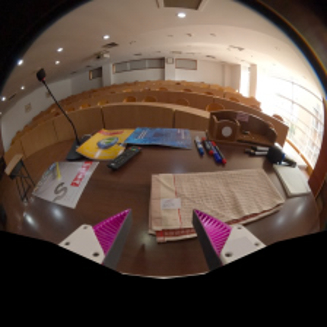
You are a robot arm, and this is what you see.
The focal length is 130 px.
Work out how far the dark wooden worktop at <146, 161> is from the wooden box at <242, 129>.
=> 54.5 cm
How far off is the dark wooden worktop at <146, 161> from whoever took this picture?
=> 43.8 cm
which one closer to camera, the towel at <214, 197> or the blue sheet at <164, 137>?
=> The towel
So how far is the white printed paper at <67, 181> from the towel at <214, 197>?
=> 44.9 cm
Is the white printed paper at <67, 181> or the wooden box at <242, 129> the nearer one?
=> The white printed paper
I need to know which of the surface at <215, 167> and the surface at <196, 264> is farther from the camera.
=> The surface at <215, 167>
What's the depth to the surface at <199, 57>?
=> 455.1 cm
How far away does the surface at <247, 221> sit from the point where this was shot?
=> 22.2 cm
